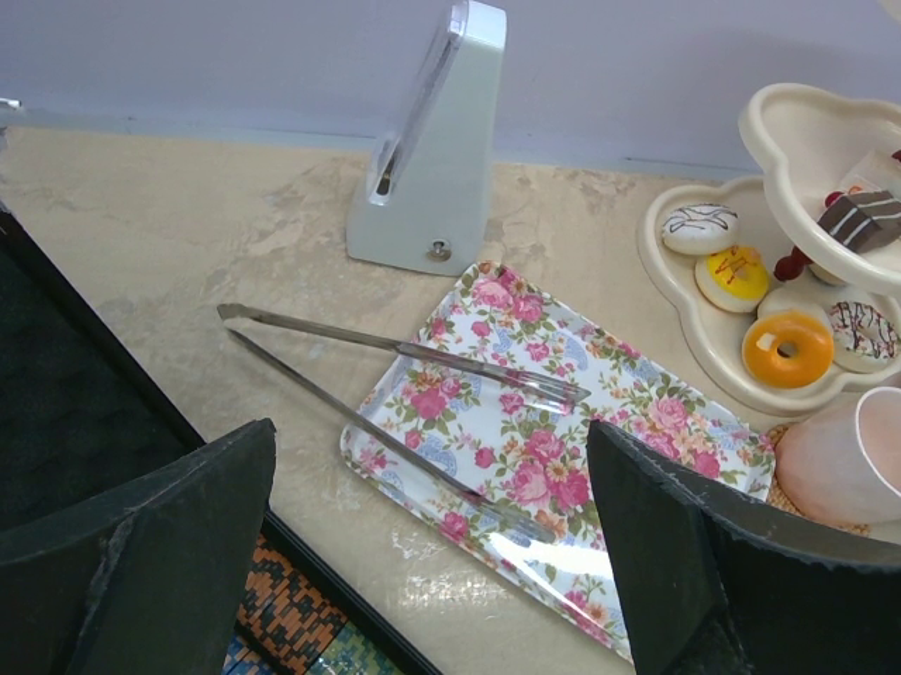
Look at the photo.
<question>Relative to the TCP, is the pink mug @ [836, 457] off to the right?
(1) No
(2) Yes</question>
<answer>2</answer>
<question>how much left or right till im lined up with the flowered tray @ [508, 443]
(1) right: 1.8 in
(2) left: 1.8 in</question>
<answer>1</answer>
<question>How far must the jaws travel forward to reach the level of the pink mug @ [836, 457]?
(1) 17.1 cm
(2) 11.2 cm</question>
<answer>2</answer>
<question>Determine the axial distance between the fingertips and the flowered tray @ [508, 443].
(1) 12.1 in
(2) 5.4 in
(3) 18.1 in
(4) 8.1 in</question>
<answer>2</answer>
